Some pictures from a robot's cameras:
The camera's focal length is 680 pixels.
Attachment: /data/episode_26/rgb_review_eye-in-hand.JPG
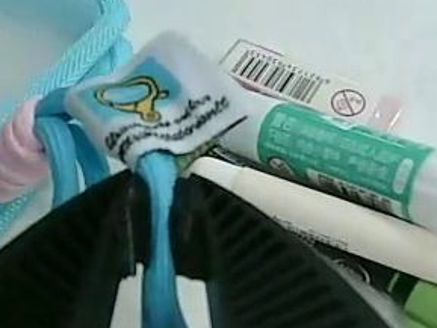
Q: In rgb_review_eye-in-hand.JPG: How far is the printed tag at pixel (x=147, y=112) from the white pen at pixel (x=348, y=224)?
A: 3.1 in
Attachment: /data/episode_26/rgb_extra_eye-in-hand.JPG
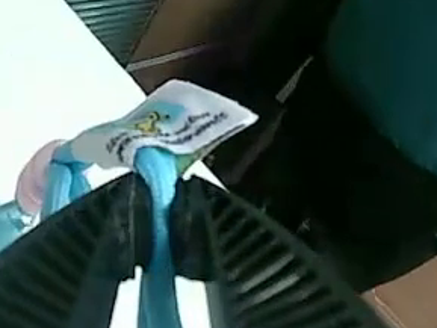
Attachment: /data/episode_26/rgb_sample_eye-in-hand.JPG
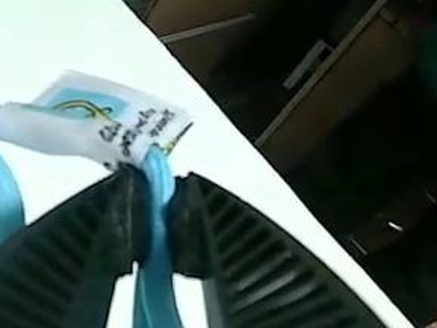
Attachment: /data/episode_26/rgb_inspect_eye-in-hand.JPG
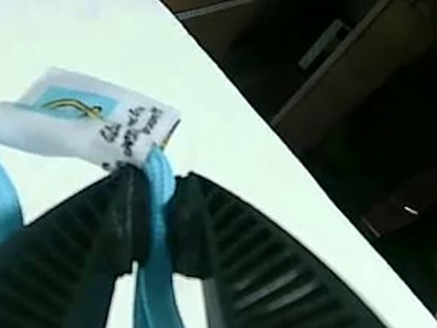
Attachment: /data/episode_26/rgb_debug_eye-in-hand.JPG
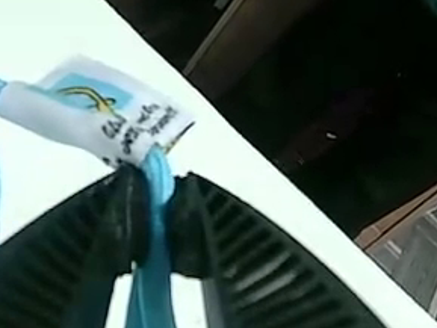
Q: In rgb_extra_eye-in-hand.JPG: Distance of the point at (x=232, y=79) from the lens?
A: 87.3 in
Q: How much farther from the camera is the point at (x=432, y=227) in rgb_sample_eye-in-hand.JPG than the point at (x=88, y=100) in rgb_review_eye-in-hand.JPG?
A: 37.2 in
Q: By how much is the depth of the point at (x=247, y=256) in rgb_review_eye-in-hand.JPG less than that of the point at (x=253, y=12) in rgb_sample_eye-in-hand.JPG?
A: 69.6 in
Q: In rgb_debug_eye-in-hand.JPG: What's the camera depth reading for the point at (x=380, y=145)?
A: 43.4 in
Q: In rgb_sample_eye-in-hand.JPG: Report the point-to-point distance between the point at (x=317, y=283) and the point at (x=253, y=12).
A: 72.1 in
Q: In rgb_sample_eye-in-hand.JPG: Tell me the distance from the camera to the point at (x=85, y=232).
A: 4.6 in
